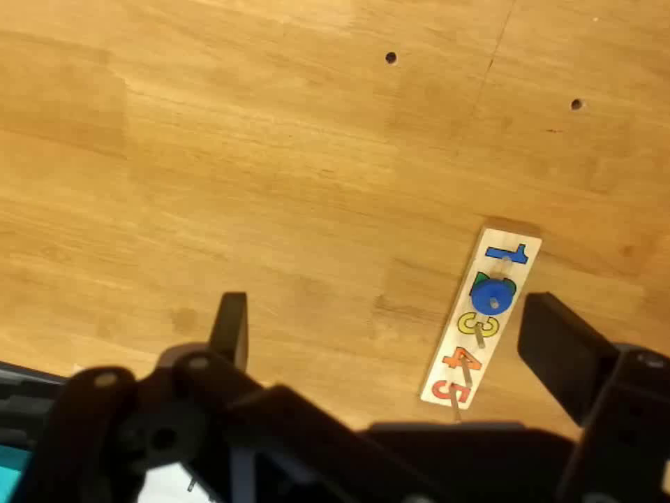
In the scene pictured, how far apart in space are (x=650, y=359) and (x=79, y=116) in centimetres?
49.9

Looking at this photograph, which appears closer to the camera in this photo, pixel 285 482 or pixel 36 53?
pixel 285 482

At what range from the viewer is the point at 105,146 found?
48.7 cm

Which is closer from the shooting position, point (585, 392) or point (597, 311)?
point (585, 392)

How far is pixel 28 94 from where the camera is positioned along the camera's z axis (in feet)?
1.54

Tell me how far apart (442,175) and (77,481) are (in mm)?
435

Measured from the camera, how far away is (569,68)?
43.1cm

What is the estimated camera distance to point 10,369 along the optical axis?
624mm

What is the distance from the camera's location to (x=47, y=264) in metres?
0.55

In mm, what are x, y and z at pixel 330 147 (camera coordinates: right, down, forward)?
(-5, -96, 472)

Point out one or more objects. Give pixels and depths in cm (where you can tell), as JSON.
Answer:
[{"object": "wooden stand", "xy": [454, 338], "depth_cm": 54.8}, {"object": "blue ring", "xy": [488, 293]}]

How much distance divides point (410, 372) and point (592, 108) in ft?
1.03

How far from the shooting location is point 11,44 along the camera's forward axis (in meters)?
0.45

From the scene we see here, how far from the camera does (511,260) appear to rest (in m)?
0.50

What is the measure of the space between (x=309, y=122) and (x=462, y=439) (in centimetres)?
40.1

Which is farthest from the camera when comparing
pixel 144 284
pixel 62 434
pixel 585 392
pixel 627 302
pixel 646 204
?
pixel 144 284

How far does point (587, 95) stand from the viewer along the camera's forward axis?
0.44 m

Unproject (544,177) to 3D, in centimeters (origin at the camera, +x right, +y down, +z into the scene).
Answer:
(18.5, -6.6, 47.1)
